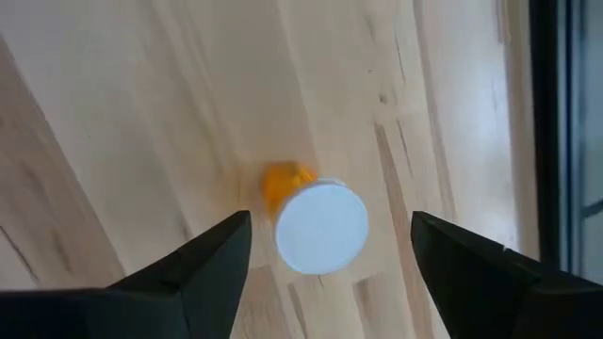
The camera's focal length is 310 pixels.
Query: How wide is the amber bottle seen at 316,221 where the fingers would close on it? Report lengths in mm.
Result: 41 mm
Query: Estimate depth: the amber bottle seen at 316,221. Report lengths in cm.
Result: 14 cm
